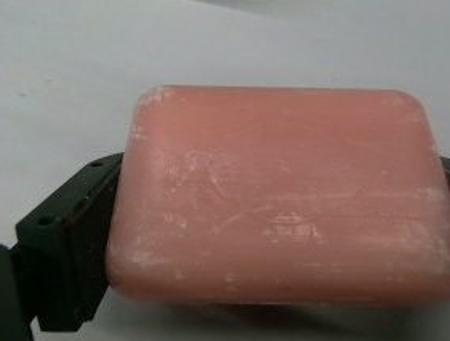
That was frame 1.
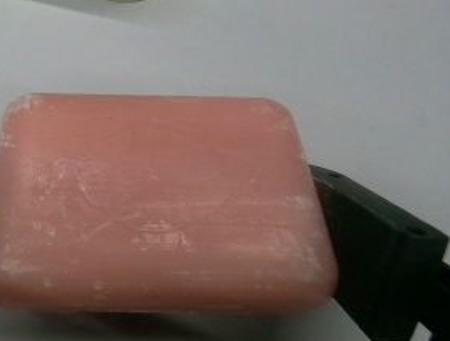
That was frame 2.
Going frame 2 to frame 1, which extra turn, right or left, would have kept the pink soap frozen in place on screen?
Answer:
right
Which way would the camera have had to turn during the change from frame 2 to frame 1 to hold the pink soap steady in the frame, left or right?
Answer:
right
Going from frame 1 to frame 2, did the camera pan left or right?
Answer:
right
